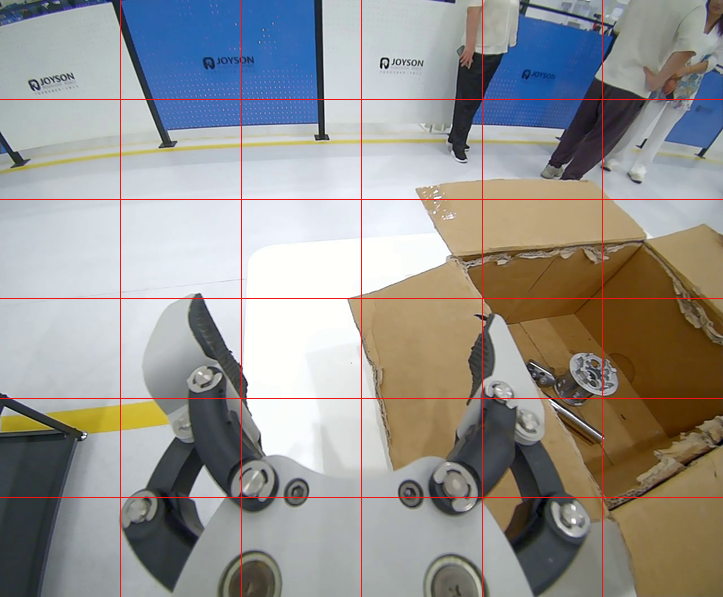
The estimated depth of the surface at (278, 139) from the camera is 262.1 centimeters.
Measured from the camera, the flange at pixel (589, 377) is 31.9 centimeters away.
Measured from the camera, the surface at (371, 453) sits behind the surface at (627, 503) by 15.6 centimeters.
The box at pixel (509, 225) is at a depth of 31.8 centimeters.
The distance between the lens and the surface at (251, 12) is 193.2 centimeters.
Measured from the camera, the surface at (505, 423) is 7.4 centimeters away.
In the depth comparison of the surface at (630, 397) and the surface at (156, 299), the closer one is the surface at (630, 397).
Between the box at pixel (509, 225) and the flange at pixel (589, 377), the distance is 21.4 centimeters.
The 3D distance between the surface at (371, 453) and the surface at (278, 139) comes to 301.2 centimeters.
